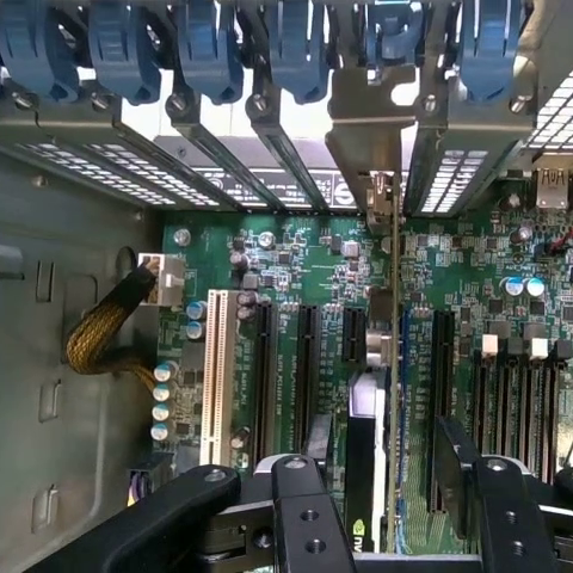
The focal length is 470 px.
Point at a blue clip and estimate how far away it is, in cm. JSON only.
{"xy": [209, 53], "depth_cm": 10.0}
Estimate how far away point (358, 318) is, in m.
0.21
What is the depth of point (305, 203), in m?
0.21
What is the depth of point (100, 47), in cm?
10.2
